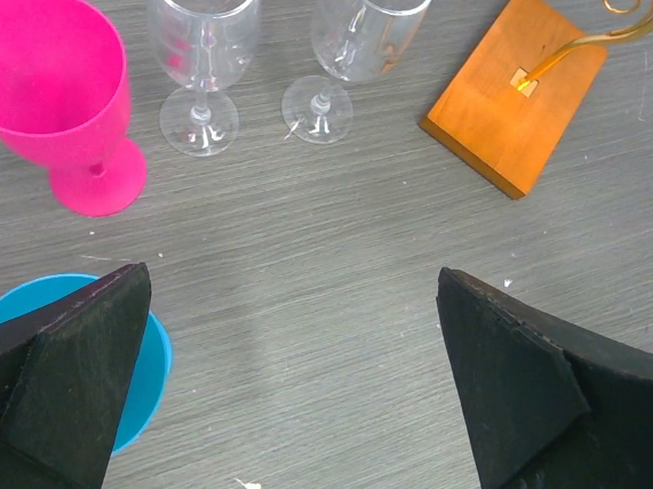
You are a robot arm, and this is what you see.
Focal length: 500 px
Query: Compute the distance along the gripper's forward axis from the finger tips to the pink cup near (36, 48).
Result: Approx. 17.3 centimeters.
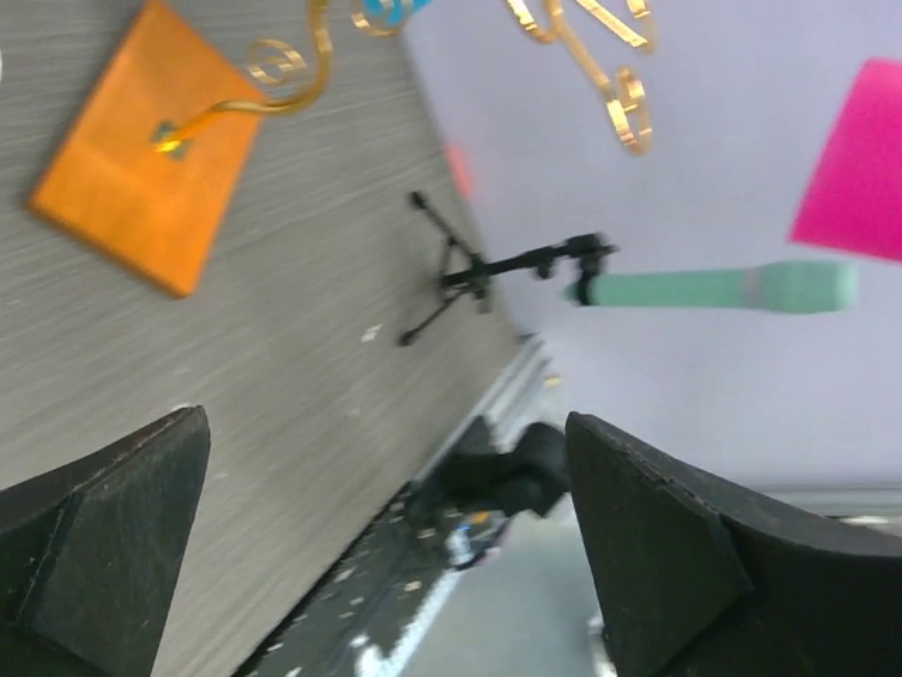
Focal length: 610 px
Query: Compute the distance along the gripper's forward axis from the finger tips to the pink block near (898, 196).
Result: Approx. 12.0 centimeters.
